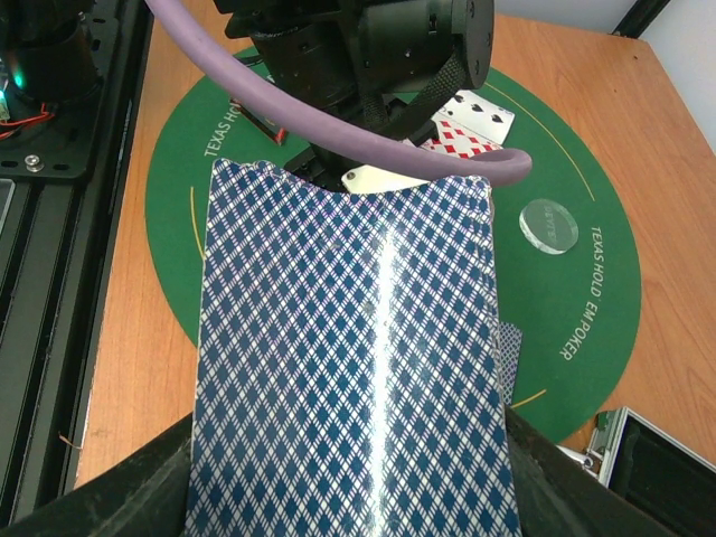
What depth would a depth sensor at the camera report for the surface at 507,172? Write numbers in words.
Answer:
thirteen centimetres
What distance is the surface at 687,81 from the camera at? Write numbers in words.
Answer:
sixty-three centimetres
How far is the surface at 472,53 from me, looking through this camera? Write numbers in words.
Answer:
twenty centimetres
Quick one: depth of the surface at 290,439? Write numbers in words.
Answer:
seven centimetres
Guess how far the surface at 435,444 is from the lens. Write numbers in words.
Answer:
seven centimetres
distance camera the surface at 657,68
Write numbers in words.
Answer:
sixty-five centimetres
Quick sanity check: the surface at 154,348 more than 10 centimetres out from the camera? True or false?
Answer:
true
Please give distance of the surface at 687,81 from the surface at 472,53. Write numbers in words.
Answer:
sixty-three centimetres
